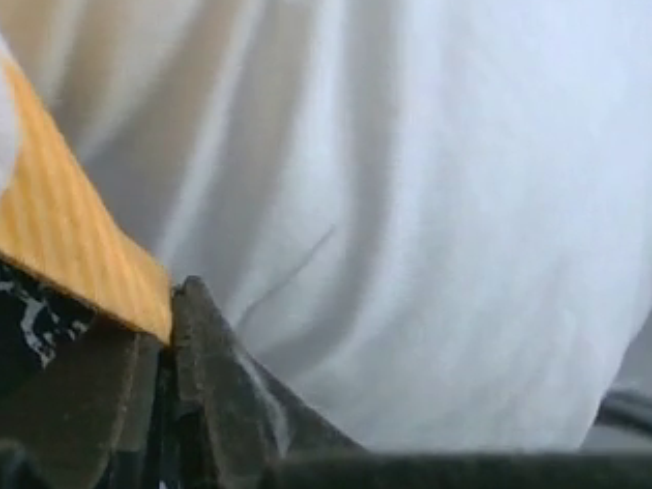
<question>Estimate how far from the lens the point at (166, 338) is.
1. 18.6 cm
2. 11.2 cm</question>
<answer>2.</answer>
<question>How far does the point at (48, 307) lie from the point of view of this shot?
1. 17.7 cm
2. 8.3 cm
3. 37.7 cm</question>
<answer>3.</answer>
<question>So which is further, the point at (7, 301) or the point at (332, 477)?
1. the point at (7, 301)
2. the point at (332, 477)</question>
<answer>1.</answer>
<question>Looking at this photo, would you say the point at (636, 353) is nearer to the camera than the point at (42, 293)?
1. No
2. Yes</question>
<answer>1.</answer>
<question>How far from the camera would you say the point at (137, 359) is?
1. 20.3 cm
2. 10.1 cm</question>
<answer>2.</answer>
